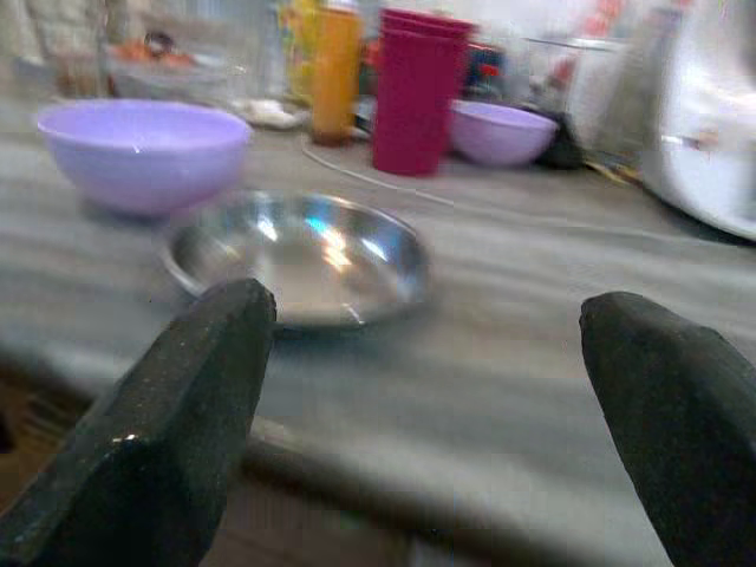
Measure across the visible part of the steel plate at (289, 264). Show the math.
True size ~ 14.4 cm
Edge pixels: (164, 264), (429, 264)
Size in pixels = 429 - 164 = 265 px
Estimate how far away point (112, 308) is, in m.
0.248
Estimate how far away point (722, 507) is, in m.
0.062
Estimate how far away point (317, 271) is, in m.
0.295
